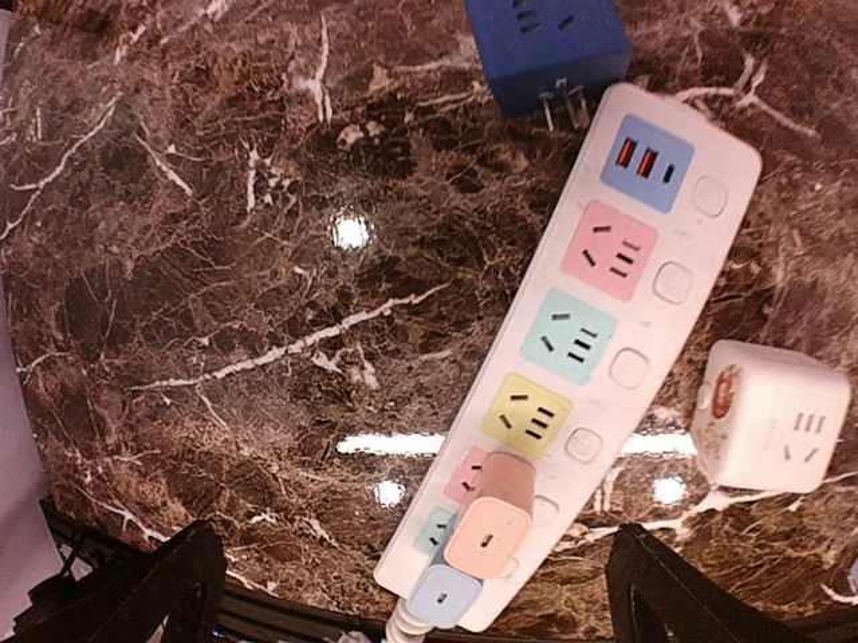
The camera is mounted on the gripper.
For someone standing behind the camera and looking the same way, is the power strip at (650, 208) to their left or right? right
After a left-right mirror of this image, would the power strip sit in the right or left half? left
